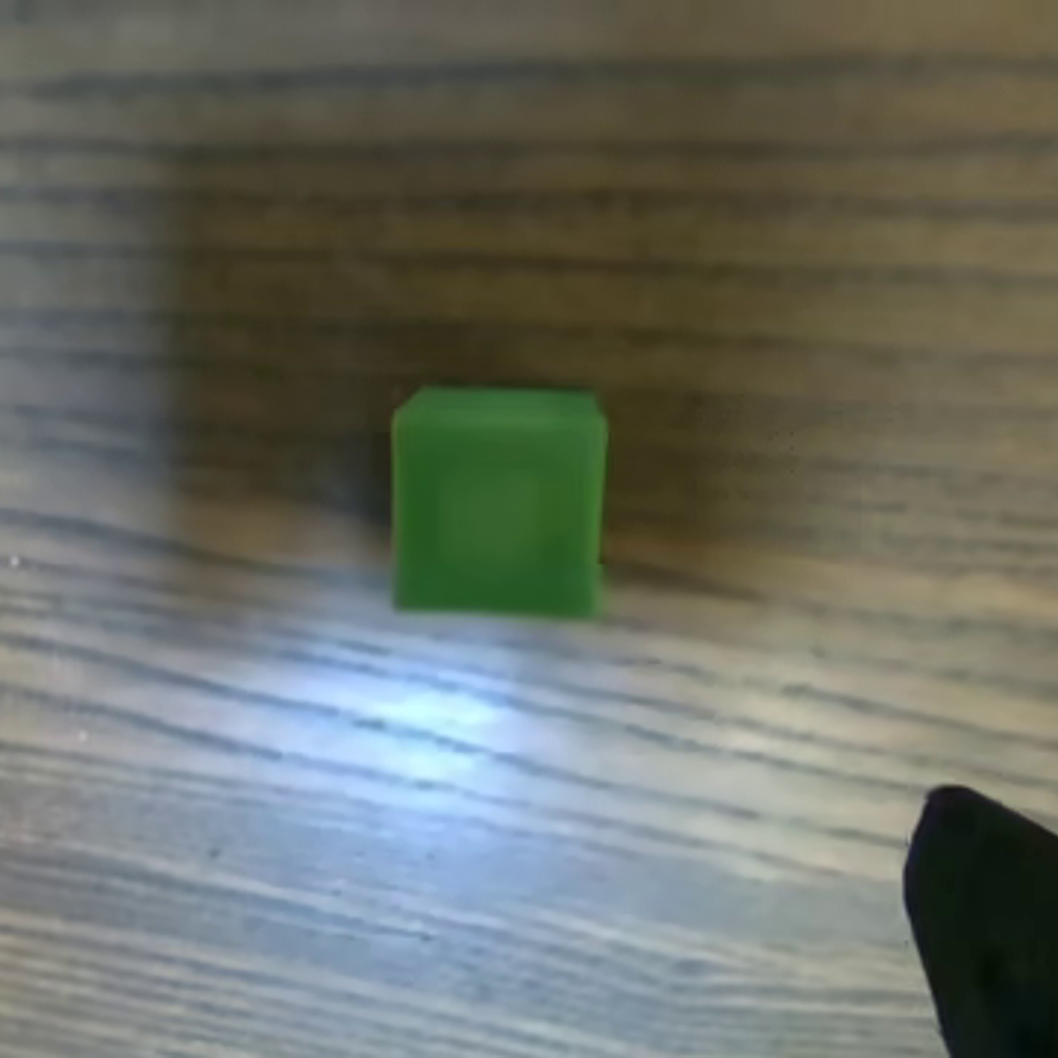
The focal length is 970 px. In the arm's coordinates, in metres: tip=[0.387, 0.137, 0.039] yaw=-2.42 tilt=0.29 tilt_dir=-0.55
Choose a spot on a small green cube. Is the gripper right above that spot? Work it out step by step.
Small green cube: pixel (501, 504)
Spot straight below the gripper: (469, 658)
Gap right in the image: about 0.004 m
Gap up in the image: about 0.030 m
Image right, in the arm's axes = (cos(yaw), sin(yaw)) = (cos(-2.42), sin(-2.42)) = (-0.751, -0.661)
Image up, in the arm's axes = (-sin(yaw), cos(yaw)) = (0.661, -0.751)
Move = gap right * image right + gap up * image up = 0.004 * (-0.751, -0.661) + 0.030 * (0.661, -0.751) = (0.017, -0.025) m
New position = tip + move = (0.387, 0.137) + (0.017, -0.025) = (0.404, 0.112) m
Length of the move = sqrt(0.017^2 + (-0.025)^2) = 0.030 m
Lined up (within 0.02 m)? 0.030 >= 0.02, so no
